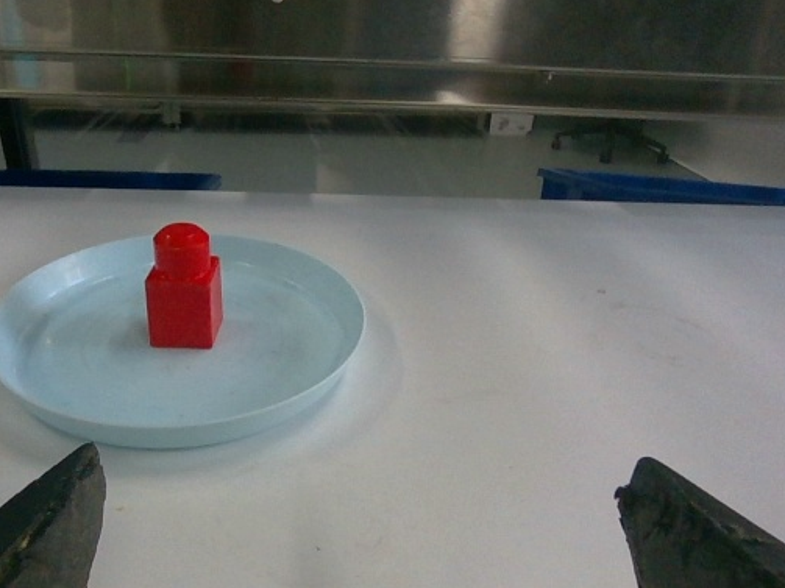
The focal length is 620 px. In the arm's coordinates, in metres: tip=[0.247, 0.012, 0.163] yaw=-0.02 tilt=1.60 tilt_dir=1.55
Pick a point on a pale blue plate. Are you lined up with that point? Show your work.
Pale blue plate: at (80, 376)
Where the gripper would land if it went straight down: below the picture
Error right in the picture: about -0.120 m
Error up in the picture: about 0.173 m
Picture right, in the arm's axes = (cos(yaw), sin(yaw)) = (cos(-0.02), sin(-0.02)) = (1.000, -0.020)
Picture up, in the arm's axes = (-sin(yaw), cos(yaw)) = (0.020, 1.000)
Move = error right * picture right + error up * picture up = -0.120 * (1.000, -0.020) + 0.173 * (0.020, 1.000) = (-0.117, 0.175) m
Goal = tip + move = (0.247, 0.012) + (-0.117, 0.175) = (0.130, 0.187) m
Length of the move = sqrt((-0.117)^2 + 0.175^2) = 0.211 m
Lined up (within 0.02 m)? 0.211 >= 0.02, so no
